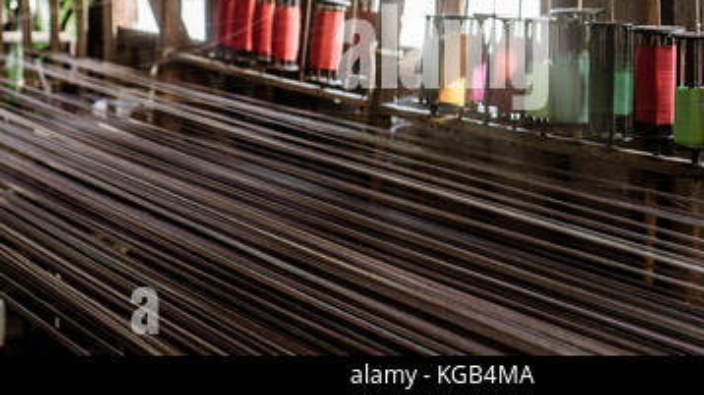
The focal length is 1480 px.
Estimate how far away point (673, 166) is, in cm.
174.0
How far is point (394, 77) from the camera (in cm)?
228.3
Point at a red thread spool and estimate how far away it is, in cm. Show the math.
Location: (655, 83)
Edge pixels: (653, 124), (655, 44)
Apparent span = sqrt((655 - 653)^2 + (124 - 44)^2) = 80 px
Actual span ≈ 9.5 cm
Depth = focal length * actual span / apparent span = 1480 * 9.5 / 80 = 175.8 cm
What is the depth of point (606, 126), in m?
1.779
